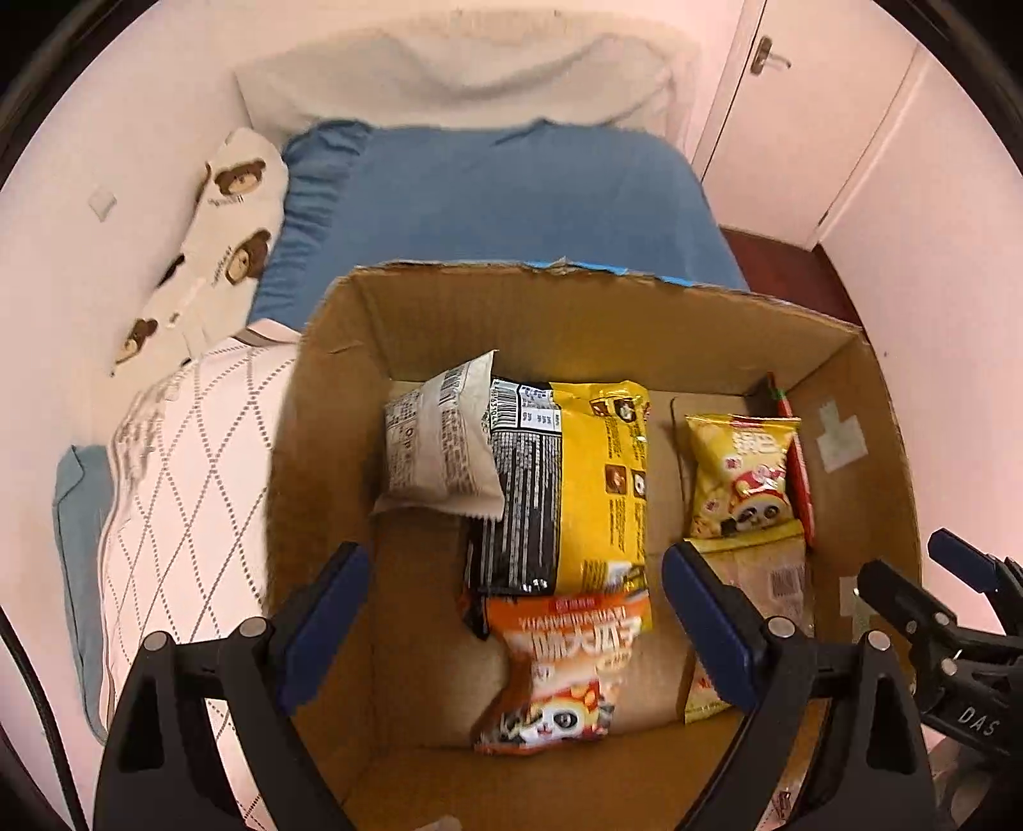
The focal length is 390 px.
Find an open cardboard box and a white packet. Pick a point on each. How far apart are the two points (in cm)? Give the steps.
Open cardboard box: pixel (576, 320), depth ~ 20.3 cm
White packet: pixel (442, 442), depth ~ 19.5 cm
Difference in the image plane ~ 9.5 cm
Depth difference = 20.3 - 19.5 = 0.8 cm
Total distance = sqrt(difference in the image plane**2 + depth difference**2) = sqrt(9.5**2 + 0.8**2) = 9.5 cm
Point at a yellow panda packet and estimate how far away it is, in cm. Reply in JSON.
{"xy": [742, 473], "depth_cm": 21.4}
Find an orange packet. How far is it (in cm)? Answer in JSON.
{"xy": [563, 665], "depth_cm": 15.9}
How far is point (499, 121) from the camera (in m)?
1.01
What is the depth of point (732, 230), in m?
1.54
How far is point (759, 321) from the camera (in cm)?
19.8
